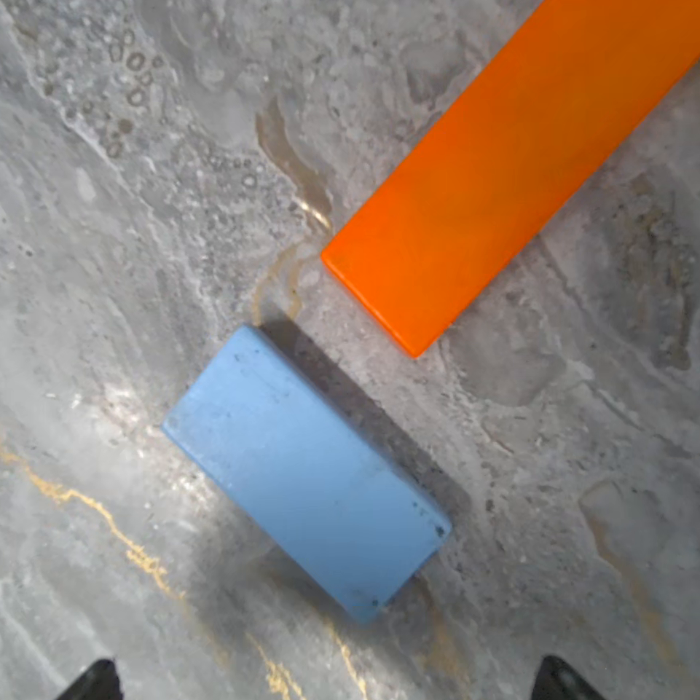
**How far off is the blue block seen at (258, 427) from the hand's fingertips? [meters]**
0.051 m

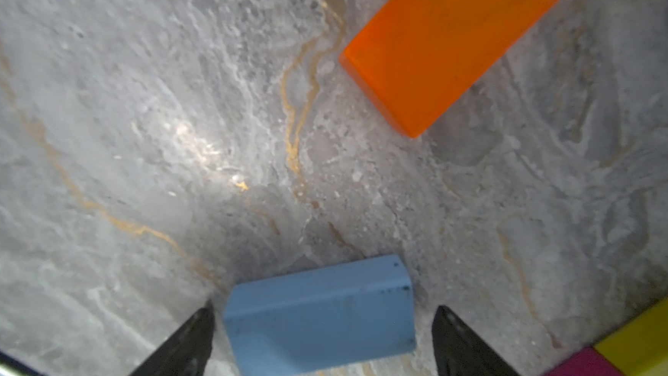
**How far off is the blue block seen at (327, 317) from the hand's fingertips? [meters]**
0.017 m

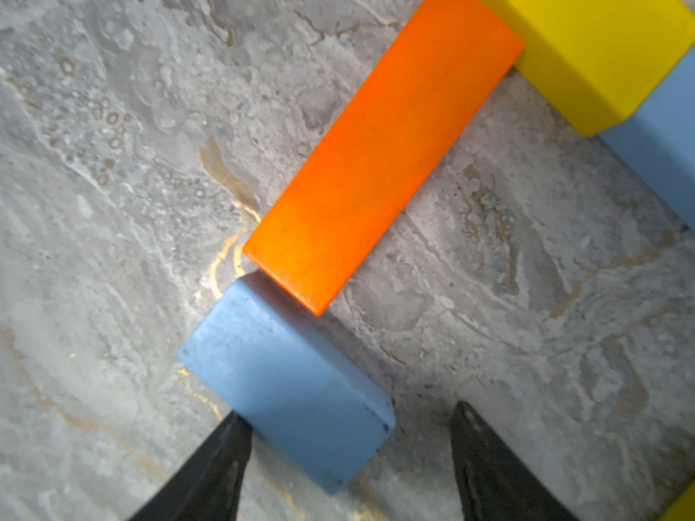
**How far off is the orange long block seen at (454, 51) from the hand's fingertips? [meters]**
0.106 m

